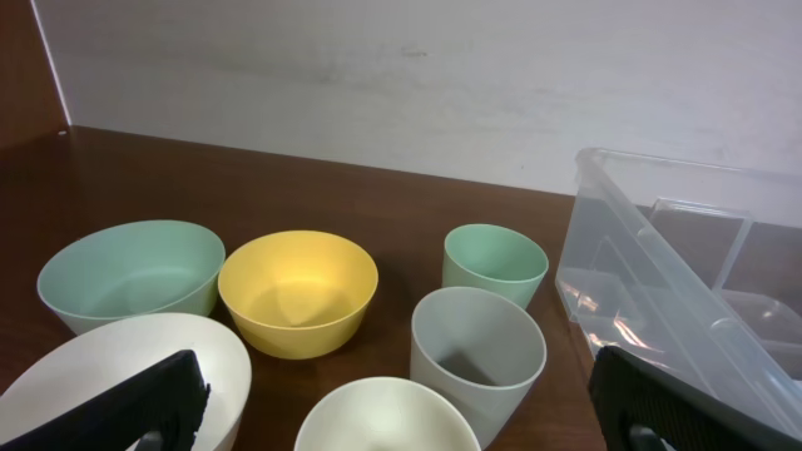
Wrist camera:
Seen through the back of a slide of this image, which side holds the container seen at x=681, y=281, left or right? left
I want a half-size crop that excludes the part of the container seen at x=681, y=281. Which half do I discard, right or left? right
